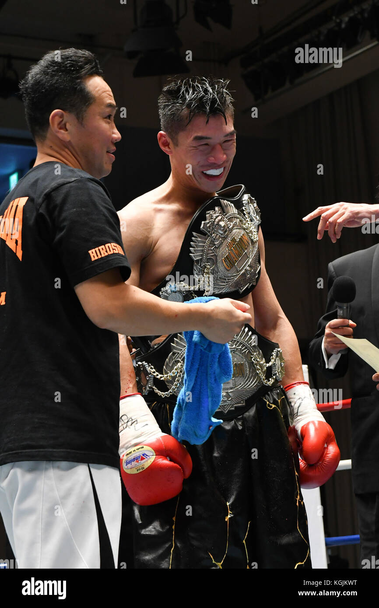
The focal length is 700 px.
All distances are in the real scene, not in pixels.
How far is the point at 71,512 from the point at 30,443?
13 cm

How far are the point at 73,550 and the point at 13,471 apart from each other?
16cm

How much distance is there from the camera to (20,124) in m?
4.33

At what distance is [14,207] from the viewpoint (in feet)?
4.07

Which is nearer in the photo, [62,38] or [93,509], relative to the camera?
[93,509]

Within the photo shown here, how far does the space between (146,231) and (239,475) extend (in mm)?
614

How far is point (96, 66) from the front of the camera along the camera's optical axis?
139 centimetres

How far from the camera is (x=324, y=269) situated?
18.2 ft

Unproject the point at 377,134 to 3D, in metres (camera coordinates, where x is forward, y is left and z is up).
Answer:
(5.29, -1.42, 1.28)

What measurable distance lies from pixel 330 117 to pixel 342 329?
3976 mm

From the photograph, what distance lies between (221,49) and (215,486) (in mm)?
4475

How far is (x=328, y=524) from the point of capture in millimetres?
5449

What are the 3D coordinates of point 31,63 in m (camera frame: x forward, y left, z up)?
(4.55, 1.03, 1.56)

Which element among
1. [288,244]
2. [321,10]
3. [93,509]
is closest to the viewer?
[93,509]

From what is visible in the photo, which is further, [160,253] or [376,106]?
[376,106]

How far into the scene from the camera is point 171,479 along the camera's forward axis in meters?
1.46

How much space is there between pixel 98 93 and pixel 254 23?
4.11 meters

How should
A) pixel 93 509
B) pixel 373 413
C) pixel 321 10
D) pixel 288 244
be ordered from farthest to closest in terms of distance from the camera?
pixel 288 244
pixel 321 10
pixel 373 413
pixel 93 509

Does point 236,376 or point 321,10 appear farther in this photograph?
point 321,10

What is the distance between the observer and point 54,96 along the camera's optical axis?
4.40 ft

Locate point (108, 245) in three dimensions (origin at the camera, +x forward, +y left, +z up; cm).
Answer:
(116, 13, 10)

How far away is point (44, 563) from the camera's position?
3.60ft

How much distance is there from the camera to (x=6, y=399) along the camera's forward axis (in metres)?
1.17
